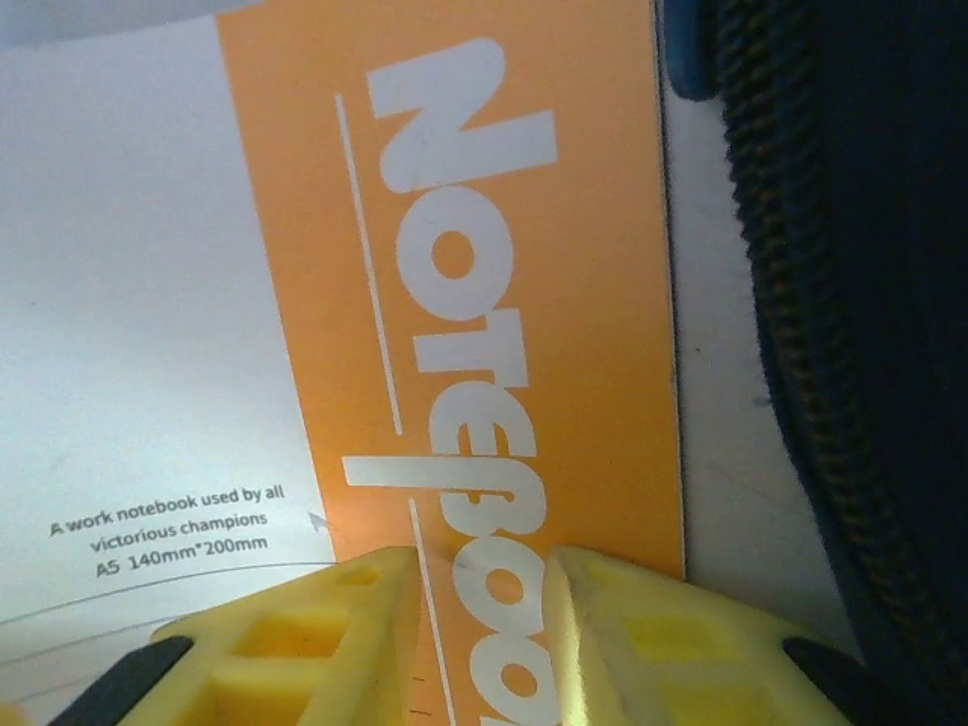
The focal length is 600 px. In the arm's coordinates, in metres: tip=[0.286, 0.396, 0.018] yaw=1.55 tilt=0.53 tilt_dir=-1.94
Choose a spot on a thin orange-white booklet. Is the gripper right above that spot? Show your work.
Thin orange-white booklet: at (456, 159)
Where the gripper would land: (497, 566)
Gap right in the image ≈ -0.006 m
Gap up in the image ≈ 0.063 m
Image right, in the arm's axes = (cos(yaw), sin(yaw)) = (cos(1.55), sin(1.55)) = (0.021, 1.000)
Image up, in the arm's axes = (-sin(yaw), cos(yaw)) = (-1.000, 0.021)
Move = gap right × image right + gap up × image up = -0.006 × (0.021, 1.000) + 0.063 × (-1.000, 0.021) = (-0.063, -0.005) m
New position = tip + move = (0.286, 0.396) + (-0.063, -0.005) = (0.223, 0.391) m
Distance to move = √((-0.063)² + (-0.005)²) = 0.063 m
Lined up (within 0.02 m)? 0.063 ≥ 0.02, so no
